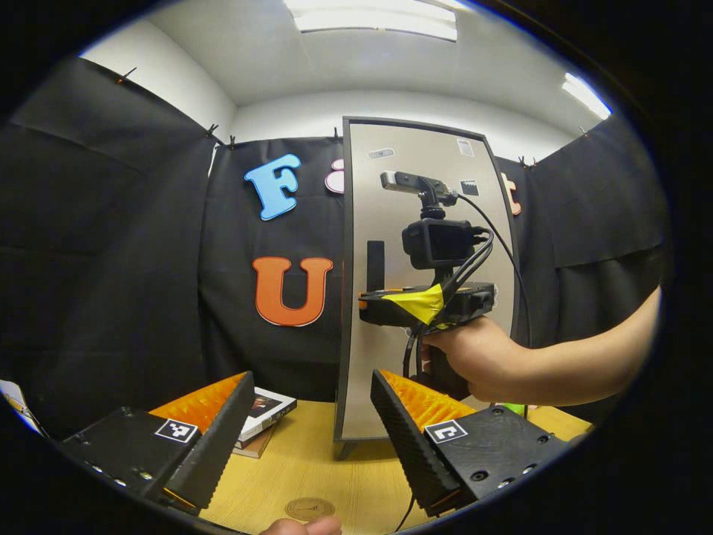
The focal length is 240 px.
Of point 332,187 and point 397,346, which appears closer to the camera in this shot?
point 397,346

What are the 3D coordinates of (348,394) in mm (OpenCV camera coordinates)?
(-5, 254, 366)

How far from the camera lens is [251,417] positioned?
417 mm

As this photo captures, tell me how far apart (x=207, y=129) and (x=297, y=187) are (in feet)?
1.790

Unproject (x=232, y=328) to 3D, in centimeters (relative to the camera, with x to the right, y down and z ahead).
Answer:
(-45.5, 26.0, 77.3)

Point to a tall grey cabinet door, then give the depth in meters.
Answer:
(392, 213), 0.407 meters

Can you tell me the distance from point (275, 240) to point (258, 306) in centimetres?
28.9

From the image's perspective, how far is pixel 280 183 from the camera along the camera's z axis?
2.909 feet

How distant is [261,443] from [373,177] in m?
0.712

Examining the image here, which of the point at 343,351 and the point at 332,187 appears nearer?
the point at 343,351

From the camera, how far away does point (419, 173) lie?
1.399ft

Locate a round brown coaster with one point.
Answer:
(309, 508)

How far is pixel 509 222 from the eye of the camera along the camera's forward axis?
1.419ft

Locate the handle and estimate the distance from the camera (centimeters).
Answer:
(374, 264), 39.1 centimeters

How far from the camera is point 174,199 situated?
2.081ft

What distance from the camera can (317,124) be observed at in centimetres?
130.2

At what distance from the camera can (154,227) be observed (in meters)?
0.559

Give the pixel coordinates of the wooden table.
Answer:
[300,468]

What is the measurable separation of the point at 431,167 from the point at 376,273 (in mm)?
276

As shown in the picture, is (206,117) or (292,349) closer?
(292,349)

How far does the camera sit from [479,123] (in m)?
1.240
